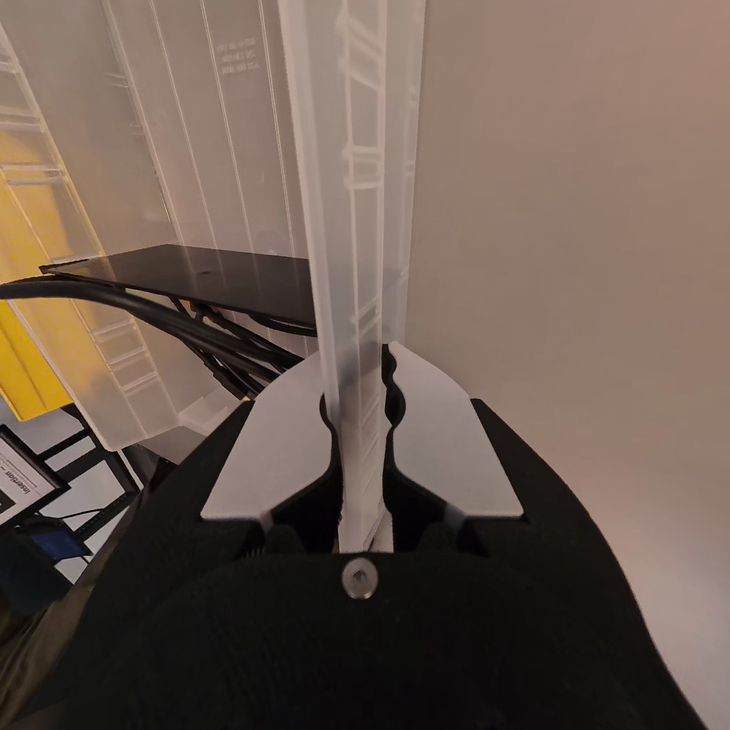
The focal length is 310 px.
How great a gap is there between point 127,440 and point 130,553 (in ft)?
0.78

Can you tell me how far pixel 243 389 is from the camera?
0.21m

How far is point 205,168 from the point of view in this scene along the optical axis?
0.621 ft

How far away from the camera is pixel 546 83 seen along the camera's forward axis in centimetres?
10.9

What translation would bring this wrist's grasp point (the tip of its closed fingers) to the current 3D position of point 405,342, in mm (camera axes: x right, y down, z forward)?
(27, -7, 43)

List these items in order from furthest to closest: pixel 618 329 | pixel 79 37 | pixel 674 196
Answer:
pixel 79 37 > pixel 618 329 > pixel 674 196

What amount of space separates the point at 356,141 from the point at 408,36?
0.05m

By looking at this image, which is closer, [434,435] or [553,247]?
[434,435]

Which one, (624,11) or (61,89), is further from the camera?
(61,89)

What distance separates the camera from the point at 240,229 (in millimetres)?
198

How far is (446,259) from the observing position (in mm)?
154

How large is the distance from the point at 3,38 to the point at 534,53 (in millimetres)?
246

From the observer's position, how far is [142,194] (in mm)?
208

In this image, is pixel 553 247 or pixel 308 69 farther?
pixel 553 247

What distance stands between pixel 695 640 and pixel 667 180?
28.3cm

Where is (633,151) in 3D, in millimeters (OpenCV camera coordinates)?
(95, -75, 108)

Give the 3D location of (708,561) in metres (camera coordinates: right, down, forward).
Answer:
(0.190, 0.109, 0.170)

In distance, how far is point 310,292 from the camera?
141mm

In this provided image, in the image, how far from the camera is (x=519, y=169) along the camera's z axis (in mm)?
124

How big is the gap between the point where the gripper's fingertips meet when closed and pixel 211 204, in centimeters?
14.9

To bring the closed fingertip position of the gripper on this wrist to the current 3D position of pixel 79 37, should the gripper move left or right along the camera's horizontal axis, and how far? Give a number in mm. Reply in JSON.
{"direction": "left", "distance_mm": 155}

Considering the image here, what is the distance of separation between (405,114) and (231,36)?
4.20 inches

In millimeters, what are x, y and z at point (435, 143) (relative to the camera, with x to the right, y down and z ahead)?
(30, -96, 132)

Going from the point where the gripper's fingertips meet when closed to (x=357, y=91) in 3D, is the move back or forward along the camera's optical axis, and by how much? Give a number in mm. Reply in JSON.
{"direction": "back", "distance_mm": 63}

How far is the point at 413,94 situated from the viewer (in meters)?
0.12

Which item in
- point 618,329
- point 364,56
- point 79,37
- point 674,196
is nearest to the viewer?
point 364,56

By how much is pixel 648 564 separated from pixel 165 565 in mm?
263
